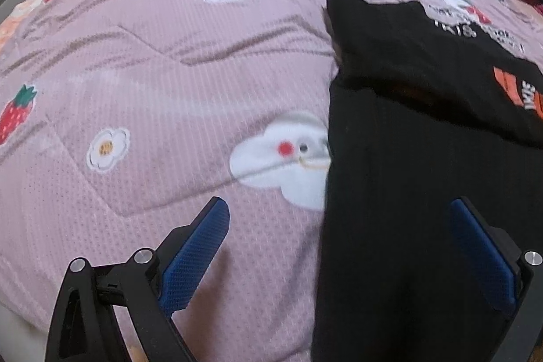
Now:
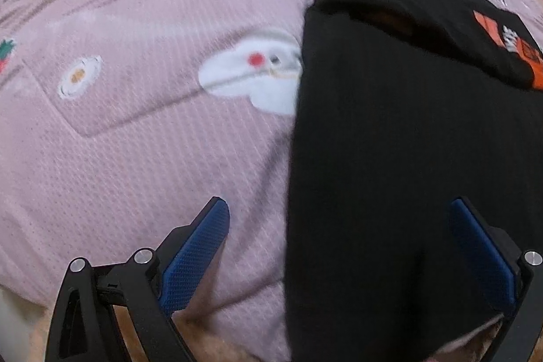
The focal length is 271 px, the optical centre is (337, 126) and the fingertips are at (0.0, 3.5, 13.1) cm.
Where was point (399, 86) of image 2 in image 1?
[420, 170]
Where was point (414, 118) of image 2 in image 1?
[434, 202]
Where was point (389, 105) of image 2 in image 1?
[411, 192]
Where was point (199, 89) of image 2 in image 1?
[232, 179]
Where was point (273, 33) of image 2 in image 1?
[300, 117]
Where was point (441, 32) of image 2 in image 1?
[462, 104]
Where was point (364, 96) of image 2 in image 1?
[389, 186]
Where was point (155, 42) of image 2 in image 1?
[183, 121]
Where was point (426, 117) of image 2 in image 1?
[444, 200]
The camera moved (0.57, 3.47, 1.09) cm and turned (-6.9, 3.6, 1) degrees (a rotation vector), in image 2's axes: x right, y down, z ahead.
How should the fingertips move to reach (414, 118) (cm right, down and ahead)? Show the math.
Same point in image 1: (434, 202)
Lens distortion: too large to triangulate
Depth by eye ≈ 16.4 cm
Right of the camera = (x − centre x) × depth / focal length = (414 − 337) × 16.4 / 271 = 4.7 cm
Down from the camera = (y − centre y) × depth / focal length = (118 − 126) × 16.4 / 271 = -0.5 cm
From the fingertips = (right, down, depth) − fingertips = (4.7, -0.5, 16.4) − (0.0, 3.5, 13.1) = (4.7, -4.0, 3.3) cm
Between the fingers? no
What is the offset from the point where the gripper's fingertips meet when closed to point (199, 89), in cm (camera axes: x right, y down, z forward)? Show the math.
Same point in image 1: (232, 179)
Lens distortion: too large to triangulate
Depth by eye ≈ 13.7 cm
Right of the camera ≈ -7.7 cm
Down from the camera ≈ -2.1 cm
From the fingertips = (right, down, depth) − fingertips = (-7.7, -2.1, 13.7) − (0.0, 3.5, 13.1) = (-7.7, -5.6, 0.6) cm
Between the fingers? no
